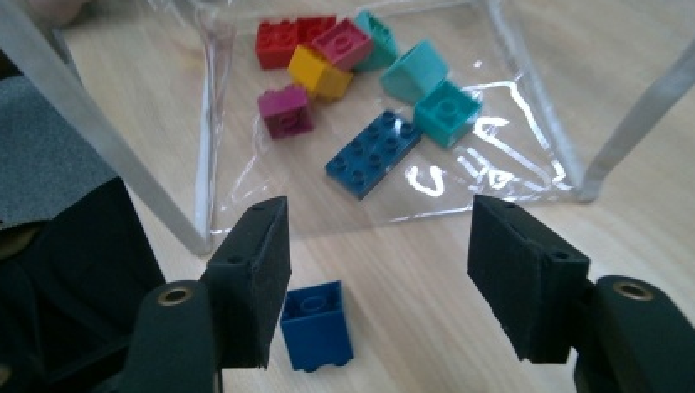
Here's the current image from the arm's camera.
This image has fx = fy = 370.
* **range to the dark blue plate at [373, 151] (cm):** 24
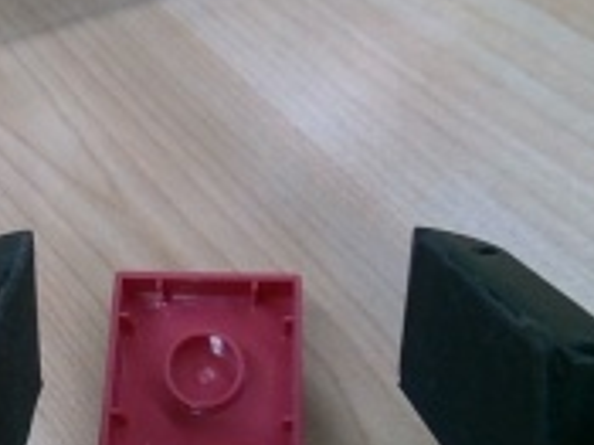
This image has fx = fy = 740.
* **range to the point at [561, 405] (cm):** 7
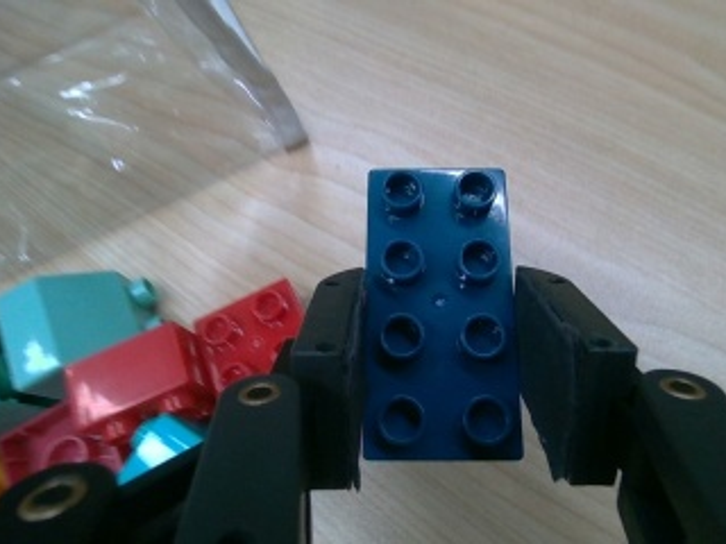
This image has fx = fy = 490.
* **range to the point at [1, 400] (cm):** 14
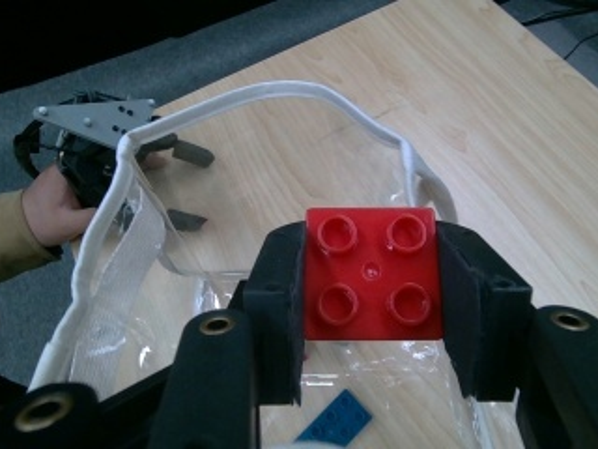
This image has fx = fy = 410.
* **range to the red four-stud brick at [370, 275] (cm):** 10
